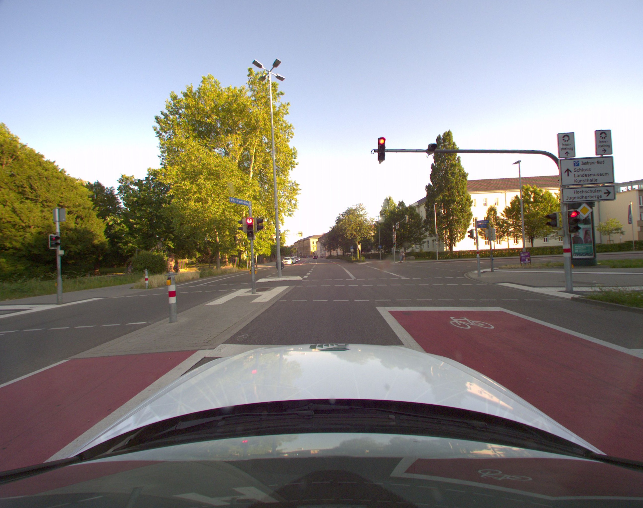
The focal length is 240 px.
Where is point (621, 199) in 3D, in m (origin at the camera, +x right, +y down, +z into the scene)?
(58.24, -10.26, 47.37)

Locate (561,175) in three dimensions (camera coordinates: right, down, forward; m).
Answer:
(8.64, -2.78, 8.84)

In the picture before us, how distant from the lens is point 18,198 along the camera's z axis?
25865mm

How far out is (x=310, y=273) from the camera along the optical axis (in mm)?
21130

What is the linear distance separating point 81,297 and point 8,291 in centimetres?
465

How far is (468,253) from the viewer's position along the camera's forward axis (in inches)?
1457

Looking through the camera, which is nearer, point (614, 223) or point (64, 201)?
point (64, 201)

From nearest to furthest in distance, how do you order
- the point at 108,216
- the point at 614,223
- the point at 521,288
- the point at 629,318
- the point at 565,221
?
the point at 629,318, the point at 521,288, the point at 565,221, the point at 108,216, the point at 614,223

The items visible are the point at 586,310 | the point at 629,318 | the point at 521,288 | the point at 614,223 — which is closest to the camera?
the point at 629,318

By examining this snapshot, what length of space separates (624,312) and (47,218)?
42.1 m

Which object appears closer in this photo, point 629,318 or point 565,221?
point 629,318

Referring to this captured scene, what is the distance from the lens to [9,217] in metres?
23.3

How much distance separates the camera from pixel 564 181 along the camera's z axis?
880cm

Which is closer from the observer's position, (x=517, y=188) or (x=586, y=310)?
(x=586, y=310)

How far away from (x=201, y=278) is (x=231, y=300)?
1448 cm

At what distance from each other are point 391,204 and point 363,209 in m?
14.9

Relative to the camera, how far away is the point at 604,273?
12.7 metres

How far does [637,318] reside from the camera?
17.9ft

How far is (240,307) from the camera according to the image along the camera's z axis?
739 centimetres

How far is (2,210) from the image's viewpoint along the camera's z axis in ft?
76.3

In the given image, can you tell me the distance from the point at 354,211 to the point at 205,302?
121 feet

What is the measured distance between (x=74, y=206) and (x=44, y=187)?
283cm

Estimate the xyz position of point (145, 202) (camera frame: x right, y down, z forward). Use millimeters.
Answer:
(-30787, -8435, 41130)
